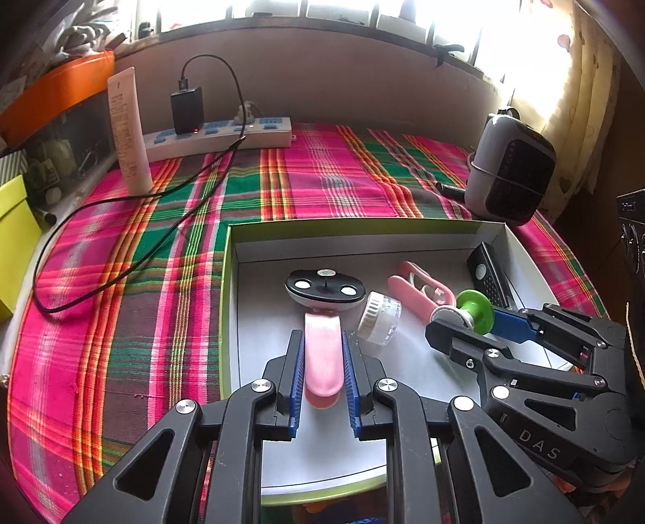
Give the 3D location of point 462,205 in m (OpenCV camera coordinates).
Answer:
(0.172, -0.083, 0.263)

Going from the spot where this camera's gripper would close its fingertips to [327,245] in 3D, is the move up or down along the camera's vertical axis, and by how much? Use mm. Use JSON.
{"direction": "up", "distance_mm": 54}

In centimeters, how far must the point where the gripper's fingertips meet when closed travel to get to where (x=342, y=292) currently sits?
2.8

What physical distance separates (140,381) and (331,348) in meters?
0.114

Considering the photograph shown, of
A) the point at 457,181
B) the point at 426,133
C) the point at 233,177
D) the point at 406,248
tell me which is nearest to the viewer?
the point at 406,248

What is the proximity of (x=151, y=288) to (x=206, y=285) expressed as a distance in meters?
0.044

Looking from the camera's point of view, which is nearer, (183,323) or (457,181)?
(183,323)

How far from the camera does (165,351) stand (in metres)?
0.122

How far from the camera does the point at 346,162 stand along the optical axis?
29.2 centimetres

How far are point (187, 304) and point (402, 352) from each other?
0.138 m

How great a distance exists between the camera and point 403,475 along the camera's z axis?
0.138 feet

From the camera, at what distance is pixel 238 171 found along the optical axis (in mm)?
251

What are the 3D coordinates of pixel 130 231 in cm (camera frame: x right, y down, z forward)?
(-17.8, -3.9, 17.8)

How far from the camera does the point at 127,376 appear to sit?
0.106 meters

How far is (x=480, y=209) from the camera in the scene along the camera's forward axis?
0.239 m

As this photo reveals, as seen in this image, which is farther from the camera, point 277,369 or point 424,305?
point 424,305

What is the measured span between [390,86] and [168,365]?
56.4 centimetres

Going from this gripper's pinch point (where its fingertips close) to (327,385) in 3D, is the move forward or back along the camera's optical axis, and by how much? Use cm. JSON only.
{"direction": "back", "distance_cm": 3.2}

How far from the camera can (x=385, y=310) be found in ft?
0.413

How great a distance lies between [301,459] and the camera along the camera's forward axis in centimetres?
9.6

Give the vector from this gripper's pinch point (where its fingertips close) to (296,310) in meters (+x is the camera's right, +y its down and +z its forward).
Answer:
(-0.015, -0.012, 0.019)

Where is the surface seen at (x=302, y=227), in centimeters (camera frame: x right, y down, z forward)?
(-1.2, -2.9, 15.6)

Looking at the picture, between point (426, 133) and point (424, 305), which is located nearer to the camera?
point (424, 305)

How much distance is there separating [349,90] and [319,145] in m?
0.196

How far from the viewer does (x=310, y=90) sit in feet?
1.242

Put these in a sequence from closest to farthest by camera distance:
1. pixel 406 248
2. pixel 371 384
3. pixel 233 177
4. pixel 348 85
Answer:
pixel 371 384 → pixel 406 248 → pixel 233 177 → pixel 348 85

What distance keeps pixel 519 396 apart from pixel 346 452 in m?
0.085
